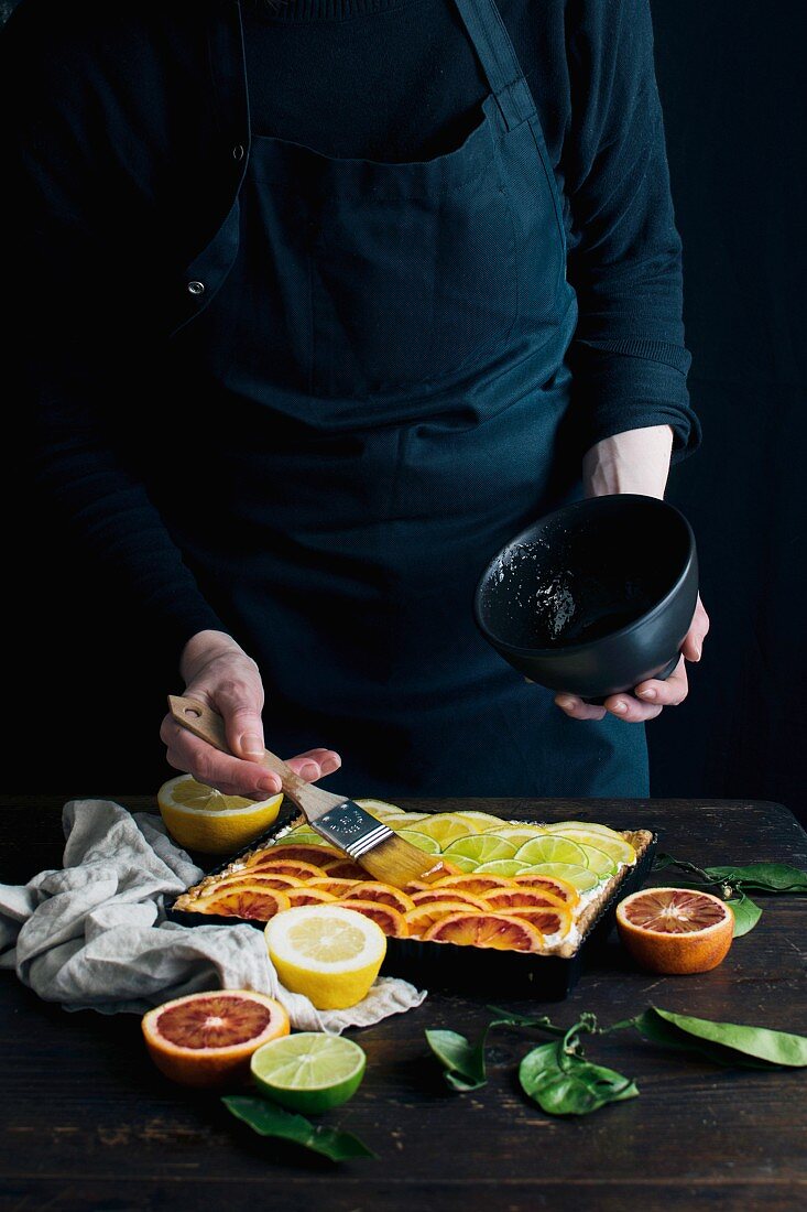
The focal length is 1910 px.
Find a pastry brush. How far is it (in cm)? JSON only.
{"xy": [326, 809], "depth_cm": 118.9}
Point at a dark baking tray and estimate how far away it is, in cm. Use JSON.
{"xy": [471, 959], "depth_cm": 106.2}
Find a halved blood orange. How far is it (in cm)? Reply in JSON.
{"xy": [213, 1034], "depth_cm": 99.4}
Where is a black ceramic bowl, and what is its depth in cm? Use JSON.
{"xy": [592, 595], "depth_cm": 123.6}
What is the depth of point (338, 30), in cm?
128.9
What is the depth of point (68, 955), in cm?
107.7
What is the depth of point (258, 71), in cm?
129.0
